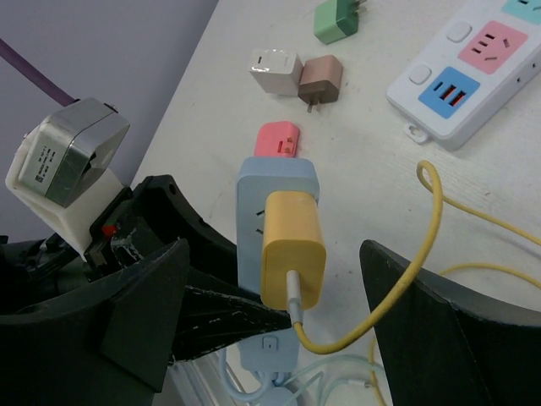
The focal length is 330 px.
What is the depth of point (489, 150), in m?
0.263
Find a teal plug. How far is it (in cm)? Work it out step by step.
Pixel: (336, 16)
Opposite edges: (314, 22), (357, 22)
Size in the image = 357 - 314 = 43 px
Physical size ~ 4.9 cm
Depth = focal length * physical size / size in the image = 330 * 4.9 / 43 = 37.6 cm
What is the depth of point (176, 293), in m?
0.125
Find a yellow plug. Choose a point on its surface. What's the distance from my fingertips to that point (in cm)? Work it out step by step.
Where the fingertips would meet: at (274, 248), depth ~ 14.9 cm
Yellow plug: at (293, 245), depth ~ 13.6 cm
Ahead = object depth - fingertip depth = 13.6 - 14.9 = -1.3 cm
Right of the fingertips ~ 0.8 cm
Down from the fingertips ~ -0.3 cm
Straight-line distance = sqrt(ahead**2 + right**2 + down**2) = sqrt((-1.3)**2 + 0.8**2 + (-0.3)**2) = 1.6 cm
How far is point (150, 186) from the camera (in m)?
0.210
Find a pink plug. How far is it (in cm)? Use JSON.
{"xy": [276, 141], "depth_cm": 39.5}
